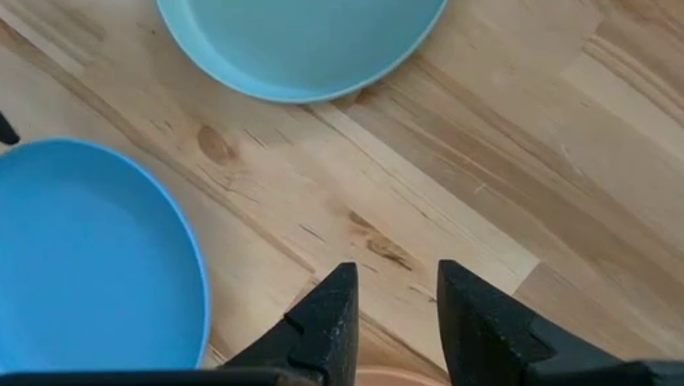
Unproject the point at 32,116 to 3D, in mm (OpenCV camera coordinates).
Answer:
(-219, -54, 314)

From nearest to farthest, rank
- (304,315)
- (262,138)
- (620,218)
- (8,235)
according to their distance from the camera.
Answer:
(304,315) < (620,218) < (262,138) < (8,235)

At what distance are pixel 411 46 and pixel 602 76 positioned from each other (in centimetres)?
10.7

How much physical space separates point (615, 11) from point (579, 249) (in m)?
0.132

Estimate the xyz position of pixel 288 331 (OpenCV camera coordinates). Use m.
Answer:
(-0.008, 0.022, 0.068)

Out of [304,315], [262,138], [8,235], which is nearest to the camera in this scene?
[304,315]

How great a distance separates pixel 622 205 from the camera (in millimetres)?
235

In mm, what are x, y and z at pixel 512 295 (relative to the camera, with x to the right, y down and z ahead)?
(101, 60, 249)

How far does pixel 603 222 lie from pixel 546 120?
66 mm

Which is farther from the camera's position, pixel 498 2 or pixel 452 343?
pixel 498 2

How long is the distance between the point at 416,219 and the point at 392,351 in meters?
0.084

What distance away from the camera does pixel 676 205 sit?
0.751 feet

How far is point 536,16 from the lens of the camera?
0.241 metres

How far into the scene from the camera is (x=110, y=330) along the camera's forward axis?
0.302 meters

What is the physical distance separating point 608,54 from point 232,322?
0.912 ft

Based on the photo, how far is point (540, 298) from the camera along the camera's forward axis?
24.6cm

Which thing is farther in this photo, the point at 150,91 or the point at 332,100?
the point at 150,91

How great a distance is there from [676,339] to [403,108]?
20.2 centimetres

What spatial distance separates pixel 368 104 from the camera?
0.863ft

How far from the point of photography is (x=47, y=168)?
0.956 ft

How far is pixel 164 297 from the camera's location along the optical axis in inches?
11.51

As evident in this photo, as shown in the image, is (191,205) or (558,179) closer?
(558,179)

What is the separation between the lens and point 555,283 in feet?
0.800
